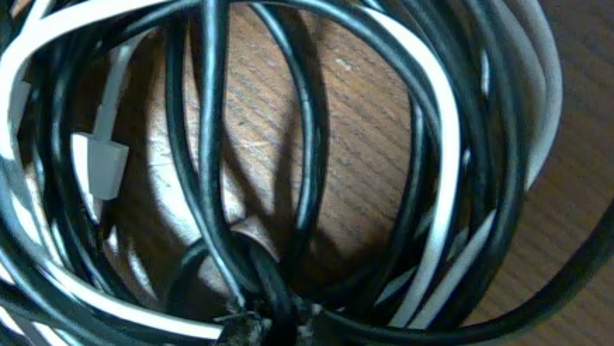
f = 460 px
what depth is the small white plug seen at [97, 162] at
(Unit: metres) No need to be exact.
About 0.10 m.
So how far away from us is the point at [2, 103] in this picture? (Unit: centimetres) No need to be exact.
Its depth is about 8 cm.
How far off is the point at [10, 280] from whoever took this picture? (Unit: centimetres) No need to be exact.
9 cm, roughly.
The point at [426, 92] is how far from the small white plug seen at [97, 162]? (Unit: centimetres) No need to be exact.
It's about 8 cm.
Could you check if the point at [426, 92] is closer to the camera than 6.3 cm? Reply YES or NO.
NO.
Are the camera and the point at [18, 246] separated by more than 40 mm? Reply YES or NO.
YES.
